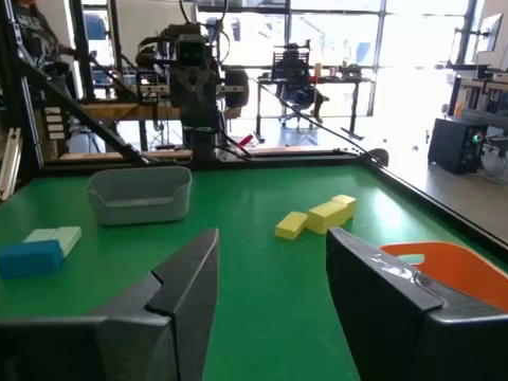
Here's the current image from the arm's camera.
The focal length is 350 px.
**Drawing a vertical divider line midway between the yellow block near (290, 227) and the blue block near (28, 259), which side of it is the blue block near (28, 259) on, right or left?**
Left

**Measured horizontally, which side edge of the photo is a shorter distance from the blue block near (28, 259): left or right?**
Left

